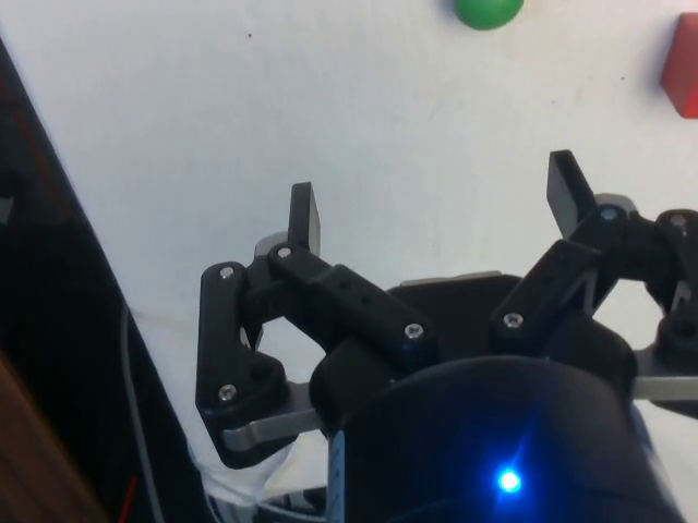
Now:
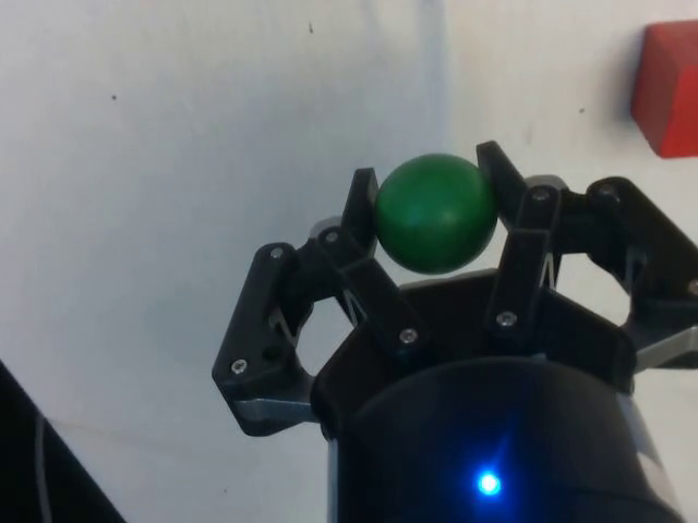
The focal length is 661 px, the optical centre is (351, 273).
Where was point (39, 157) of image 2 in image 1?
[178, 75]
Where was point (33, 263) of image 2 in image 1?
[151, 166]
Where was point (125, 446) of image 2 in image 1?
[191, 339]
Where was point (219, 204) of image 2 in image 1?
[316, 129]
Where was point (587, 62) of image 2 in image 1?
[632, 39]
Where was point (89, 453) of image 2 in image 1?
[159, 343]
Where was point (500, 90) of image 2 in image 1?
[560, 55]
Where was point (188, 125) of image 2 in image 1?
[304, 60]
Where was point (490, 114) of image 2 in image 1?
[549, 74]
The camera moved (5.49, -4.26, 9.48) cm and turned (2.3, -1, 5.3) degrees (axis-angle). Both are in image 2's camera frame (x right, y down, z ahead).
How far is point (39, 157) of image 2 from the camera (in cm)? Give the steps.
In image 1: (178, 75)
Lens distortion: small
With the camera's turn undone = (178, 75) rotated by (-2.3, 1, -5.3) degrees = (176, 120)
Disparity in x = 176 - 39 = 137 px
Pixels from centre = 176 - 351 = -175 px
Depth = (focal length * move right - pixels from centre * move ahead) / disparity = (661 * 5.49 - (-175) * 9.48) / 137 = (3628.89 - (-1659)) / 137 = 5287.89 / 137 = 38.6 cm
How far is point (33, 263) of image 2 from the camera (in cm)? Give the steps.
In image 1: (151, 166)
Lens distortion: small
With the camera's turn undone = (151, 166) rotated by (-2.3, 1, -5.3) degrees = (157, 212)
Disparity in x = 157 - 33 = 124 px
Pixels from centre = 157 - 351 = -194 px
Depth = (focal length * move right - pixels from centre * move ahead) / disparity = (661 * 5.49 - (-194) * 9.48) / 124 = (3628.89 - (-1839.12)) / 124 = 5468.01 / 124 = 44.1 cm
